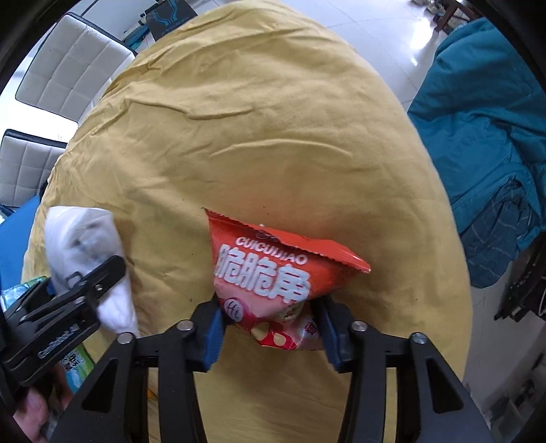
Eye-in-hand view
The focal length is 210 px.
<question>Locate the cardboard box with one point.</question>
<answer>no cardboard box in view</answer>
<question>Where in the image do you see a red snack bag, and how far from the camera (in metres)?</question>
<answer>(270, 269), 0.088 m</answer>
